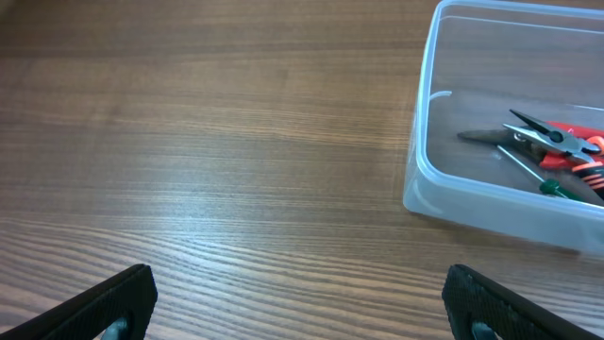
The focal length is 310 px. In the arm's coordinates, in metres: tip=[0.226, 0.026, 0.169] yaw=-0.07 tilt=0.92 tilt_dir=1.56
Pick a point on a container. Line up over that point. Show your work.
Container: pixel (542, 45)
Spot straight below the gripper: (318, 306)
Gap right in the picture ≈ 0.220 m
Gap up in the picture ≈ 0.226 m
Picture right, in the arm's axes = (cos(yaw), sin(yaw)) = (cos(-0.07), sin(-0.07)) = (0.998, -0.070)
Picture up, in the arm's axes = (-sin(yaw), cos(yaw)) = (0.070, 0.998)
Move = gap right × picture right + gap up × picture up = 0.220 × (0.998, -0.070) + 0.226 × (0.070, 0.998) = (0.235, 0.210) m
New position = tip + move = (0.226, 0.026) + (0.235, 0.210) = (0.461, 0.236) m
Distance to move = √(0.235² + 0.210²) = 0.315 m
Lined up before the move (within 0.02 m)? 0.315 ≥ 0.02, so no
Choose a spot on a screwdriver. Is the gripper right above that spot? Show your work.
Screwdriver: pixel (550, 188)
Spot straight below the gripper: (318, 306)
Gap right in the picture ≈ 0.220 m
Gap up in the picture ≈ 0.102 m
Picture right, in the arm's axes = (cos(yaw), sin(yaw)) = (cos(-0.07), sin(-0.07)) = (0.998, -0.070)
Picture up, in the arm's axes = (-sin(yaw), cos(yaw)) = (0.070, 0.998)
Move = gap right × picture right + gap up × picture up = 0.220 × (0.998, -0.070) + 0.102 × (0.070, 0.998) = (0.227, 0.086) m
New position = tip + move = (0.226, 0.026) + (0.227, 0.086) = (0.453, 0.112) m
Distance to move = √(0.227² + 0.086²) = 0.243 m
Lined up (within 0.02 m)? 0.243 ≥ 0.02, so no
